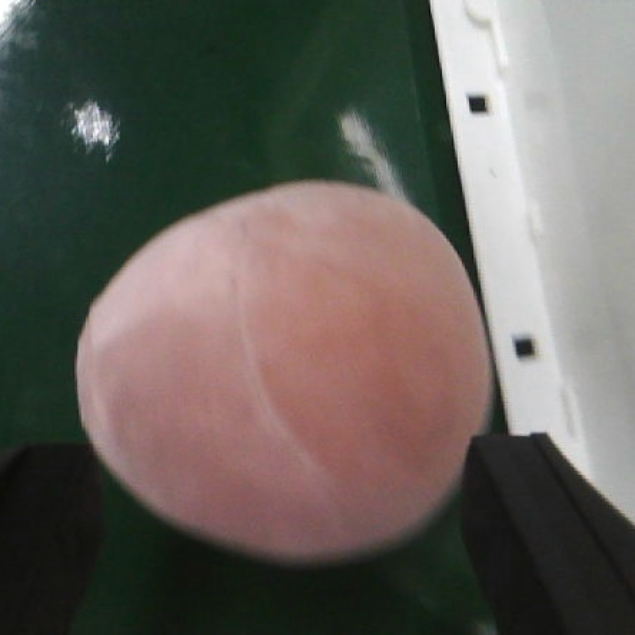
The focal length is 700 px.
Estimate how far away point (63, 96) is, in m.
0.22
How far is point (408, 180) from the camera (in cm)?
24.0
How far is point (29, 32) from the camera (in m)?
0.23
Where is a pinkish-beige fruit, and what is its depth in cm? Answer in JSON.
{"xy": [282, 372], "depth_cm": 14.6}
